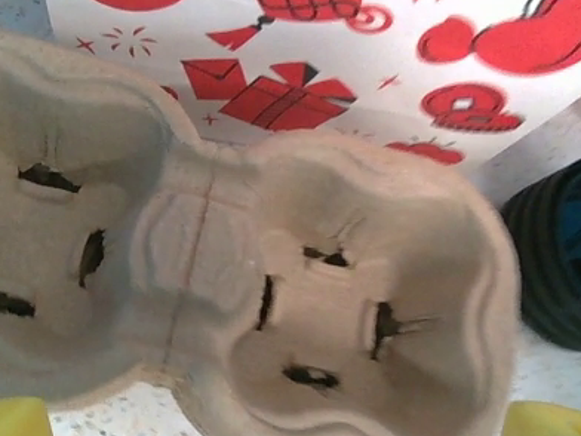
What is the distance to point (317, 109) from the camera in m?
0.26

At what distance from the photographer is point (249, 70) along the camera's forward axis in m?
0.24

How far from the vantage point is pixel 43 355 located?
0.501ft

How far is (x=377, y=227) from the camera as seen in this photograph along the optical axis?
21.2 cm

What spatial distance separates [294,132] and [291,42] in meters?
0.04

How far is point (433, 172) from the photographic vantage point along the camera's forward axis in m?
0.20

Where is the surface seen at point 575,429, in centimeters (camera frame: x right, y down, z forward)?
(3.9, 2.9, 7.9)

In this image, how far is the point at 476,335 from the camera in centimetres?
18.7

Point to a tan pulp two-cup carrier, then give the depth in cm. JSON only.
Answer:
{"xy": [163, 263], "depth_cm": 16.4}

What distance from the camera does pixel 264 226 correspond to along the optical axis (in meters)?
0.21

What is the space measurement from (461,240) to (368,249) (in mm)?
35

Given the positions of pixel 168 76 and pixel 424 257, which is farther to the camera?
pixel 168 76

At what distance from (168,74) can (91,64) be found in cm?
6.6

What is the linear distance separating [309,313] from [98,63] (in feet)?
0.37

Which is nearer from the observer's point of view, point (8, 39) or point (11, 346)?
point (11, 346)

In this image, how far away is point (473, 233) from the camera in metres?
0.20

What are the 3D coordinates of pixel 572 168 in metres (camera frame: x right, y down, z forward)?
(0.131, -0.023, 0.273)
